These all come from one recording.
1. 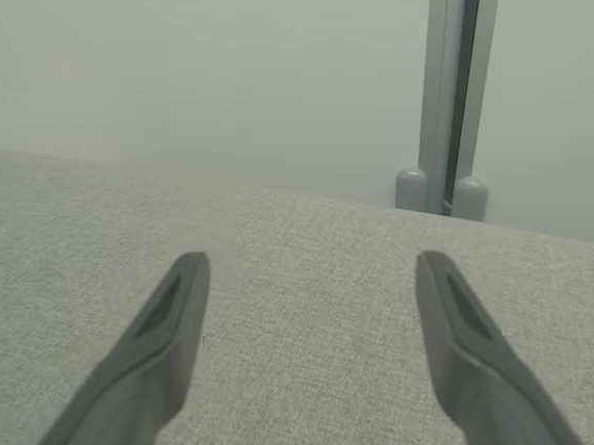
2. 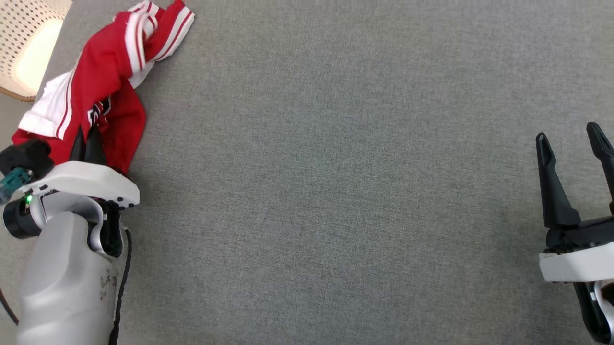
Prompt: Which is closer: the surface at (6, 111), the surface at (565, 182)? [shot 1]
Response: The surface at (565, 182) sits closer.

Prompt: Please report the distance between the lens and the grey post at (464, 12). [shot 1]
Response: I'd estimate 54.7 centimetres.

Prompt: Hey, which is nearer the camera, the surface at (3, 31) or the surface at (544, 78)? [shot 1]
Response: The surface at (544, 78), I think.

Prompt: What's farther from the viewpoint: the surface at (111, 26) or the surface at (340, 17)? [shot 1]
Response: The surface at (111, 26) is the more distant one.

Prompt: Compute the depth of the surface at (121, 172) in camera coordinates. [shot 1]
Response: I'd estimate 41.1 centimetres.

